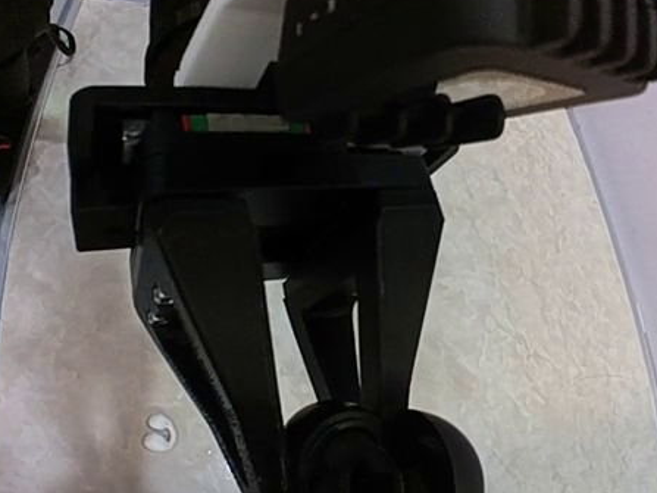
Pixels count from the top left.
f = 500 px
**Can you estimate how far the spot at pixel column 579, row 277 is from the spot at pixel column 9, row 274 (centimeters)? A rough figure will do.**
60 cm.

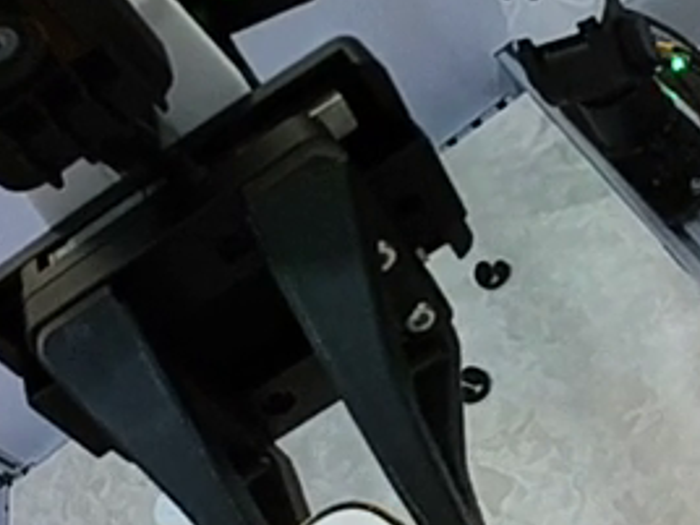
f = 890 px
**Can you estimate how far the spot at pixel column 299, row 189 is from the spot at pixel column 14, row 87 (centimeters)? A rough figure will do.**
5 cm.

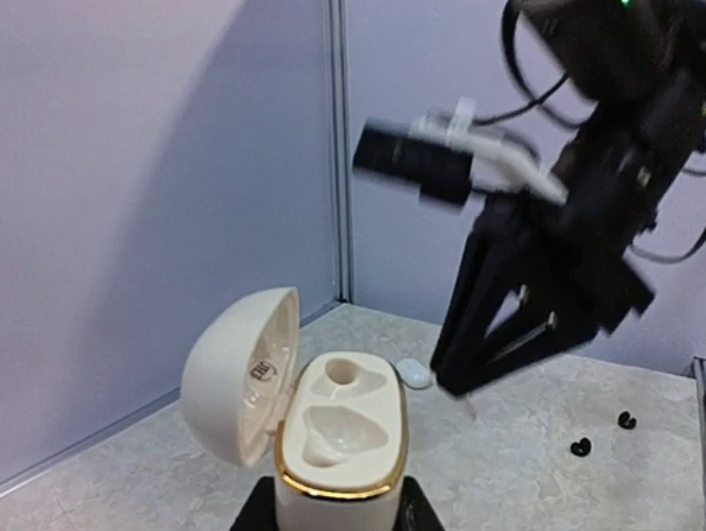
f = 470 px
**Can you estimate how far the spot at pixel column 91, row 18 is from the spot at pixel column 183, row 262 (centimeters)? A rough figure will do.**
37 cm.

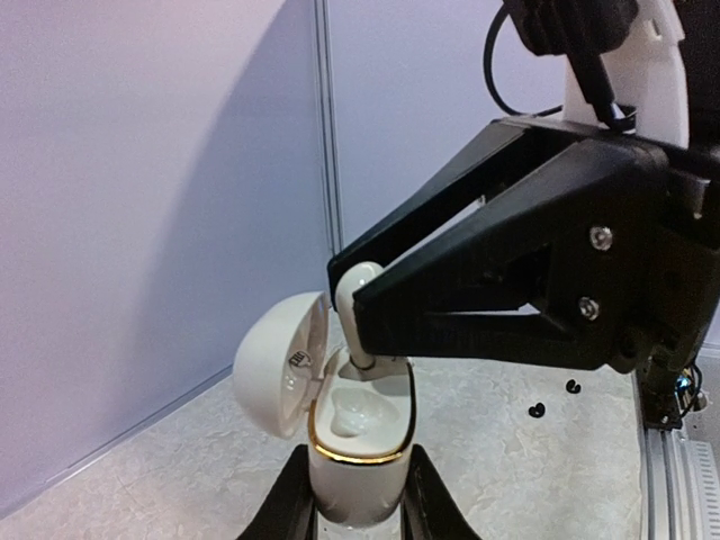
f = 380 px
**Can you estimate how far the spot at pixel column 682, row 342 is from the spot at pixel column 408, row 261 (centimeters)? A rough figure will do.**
9 cm.

